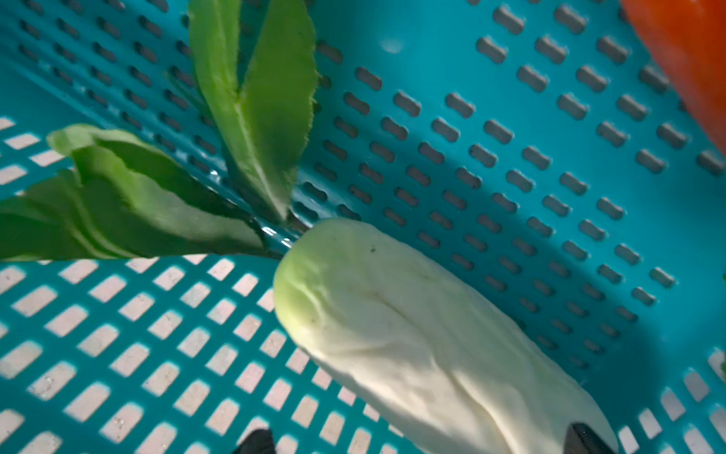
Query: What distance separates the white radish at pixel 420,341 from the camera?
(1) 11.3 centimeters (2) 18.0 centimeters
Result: (1)
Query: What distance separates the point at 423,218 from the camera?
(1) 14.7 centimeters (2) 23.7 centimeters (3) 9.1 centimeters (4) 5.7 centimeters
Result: (1)
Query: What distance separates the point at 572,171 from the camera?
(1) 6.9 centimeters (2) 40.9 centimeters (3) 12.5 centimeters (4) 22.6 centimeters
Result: (3)
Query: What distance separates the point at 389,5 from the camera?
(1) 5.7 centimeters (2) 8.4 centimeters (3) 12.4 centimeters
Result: (3)
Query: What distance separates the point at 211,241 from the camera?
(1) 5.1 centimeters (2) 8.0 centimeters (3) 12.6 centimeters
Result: (3)
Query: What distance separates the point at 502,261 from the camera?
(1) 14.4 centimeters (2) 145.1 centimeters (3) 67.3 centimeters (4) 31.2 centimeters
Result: (1)
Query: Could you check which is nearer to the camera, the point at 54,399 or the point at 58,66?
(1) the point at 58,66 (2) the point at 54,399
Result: (2)
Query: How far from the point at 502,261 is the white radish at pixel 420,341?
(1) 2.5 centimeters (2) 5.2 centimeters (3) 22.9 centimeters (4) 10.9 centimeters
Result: (2)
